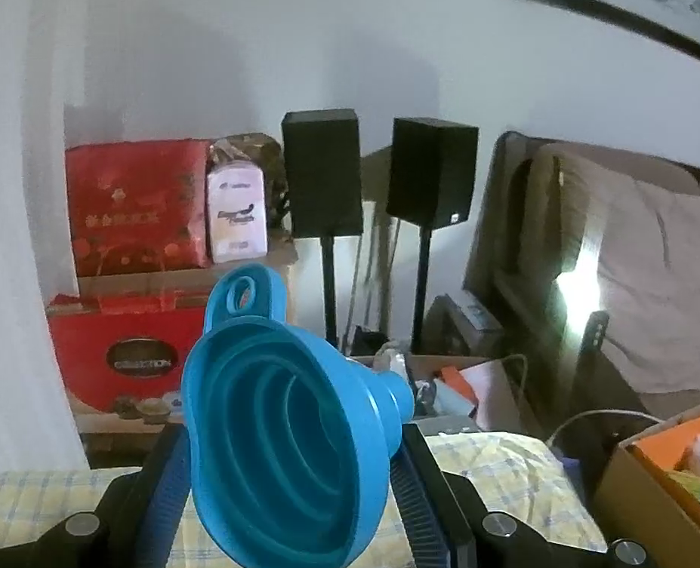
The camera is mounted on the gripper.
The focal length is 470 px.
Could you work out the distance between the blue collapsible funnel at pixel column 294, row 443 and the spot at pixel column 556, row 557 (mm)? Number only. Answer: 69
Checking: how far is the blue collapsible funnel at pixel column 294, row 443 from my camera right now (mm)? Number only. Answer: 112
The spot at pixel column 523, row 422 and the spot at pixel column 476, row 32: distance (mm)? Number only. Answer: 909
